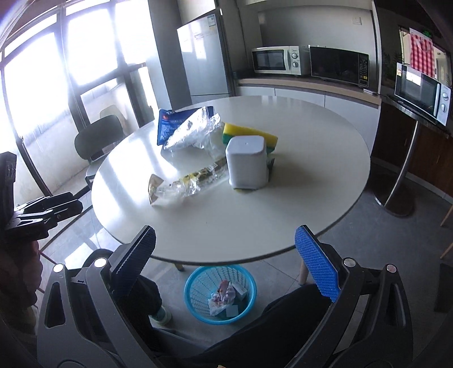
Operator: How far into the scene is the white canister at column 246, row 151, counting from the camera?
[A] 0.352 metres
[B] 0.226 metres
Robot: B
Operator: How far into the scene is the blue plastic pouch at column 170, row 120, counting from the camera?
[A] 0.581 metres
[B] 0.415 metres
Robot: B
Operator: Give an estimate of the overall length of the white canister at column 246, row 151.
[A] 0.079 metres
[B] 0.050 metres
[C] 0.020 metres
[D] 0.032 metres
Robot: A
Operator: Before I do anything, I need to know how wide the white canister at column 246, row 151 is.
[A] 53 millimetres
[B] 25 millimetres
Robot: A
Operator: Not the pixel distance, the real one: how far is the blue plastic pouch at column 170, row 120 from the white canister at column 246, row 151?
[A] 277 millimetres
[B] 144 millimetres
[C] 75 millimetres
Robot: A
